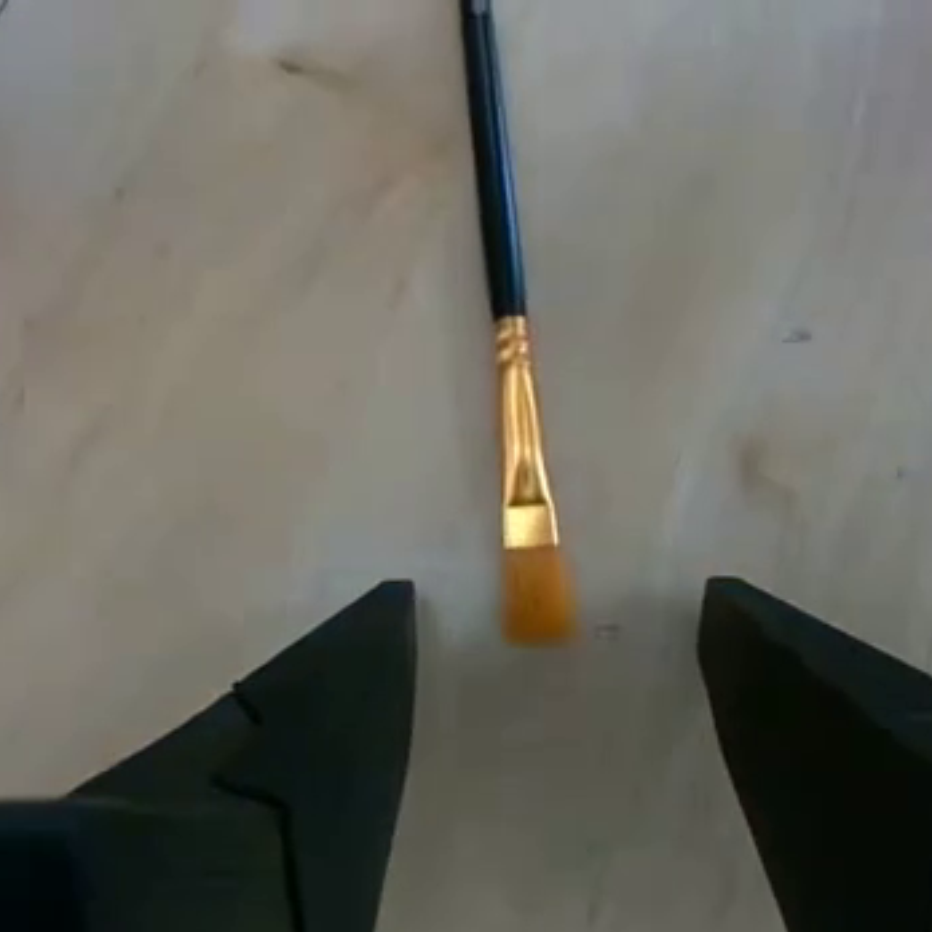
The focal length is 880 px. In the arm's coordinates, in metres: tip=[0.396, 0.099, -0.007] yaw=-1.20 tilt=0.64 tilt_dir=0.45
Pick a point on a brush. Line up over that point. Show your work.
Brush: pixel (539, 587)
Spot straight below the gripper: (580, 626)
Offset right in the image ≈ -0.005 m
Offset up in the image ≈ 0.005 m
Image right, in the arm's axes = (cos(yaw), sin(yaw)) = (cos(-1.20), sin(-1.20)) = (0.362, -0.932)
Image up, in the arm's axes = (-sin(yaw), cos(yaw)) = (0.932, 0.362)
Move = offset right × image right + offset up × image up = -0.005 × (0.362, -0.932) + 0.005 × (0.932, 0.362) = (0.003, 0.006) m
New position = tip + move = (0.396, 0.099) + (0.003, 0.006) = (0.399, 0.105) m
Distance to move = √(0.003² + 0.006²) = 0.007 m
Lined up to begin with (within 0.02 m)? 0.007 < 0.02, so yes
